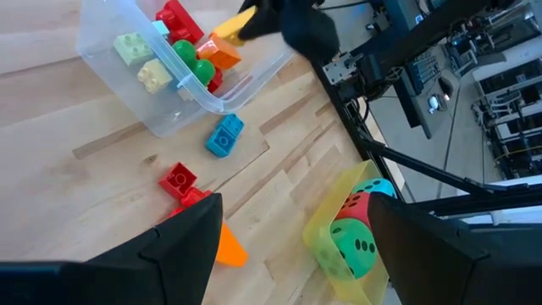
For a person facing the camera, which one is on their left, the orange block seen at [215, 50] or the green block seen at [132, 47]?
A. the green block
B. the orange block
Answer: B
If the camera image were mistakenly flipped horizontally, would the yellow block seen at [226, 30] appear to the left or right of the gripper?
A. left
B. right
Answer: B
To separate the green block seen at [132, 47] from the gripper, is it good advice to move the green block seen at [132, 47] toward the camera image's right?
A. no
B. yes
Answer: A
